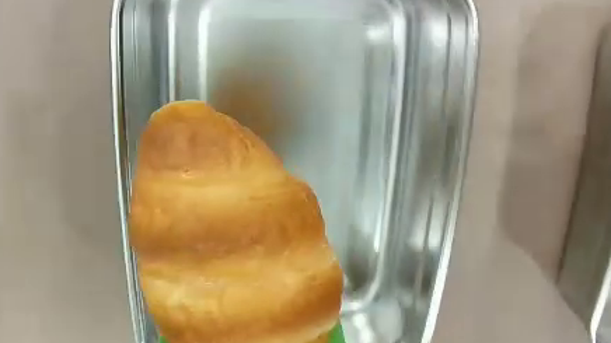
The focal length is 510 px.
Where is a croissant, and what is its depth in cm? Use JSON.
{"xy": [238, 269], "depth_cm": 10.2}
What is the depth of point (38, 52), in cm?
21.6
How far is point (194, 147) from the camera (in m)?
0.11
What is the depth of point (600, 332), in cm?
23.0
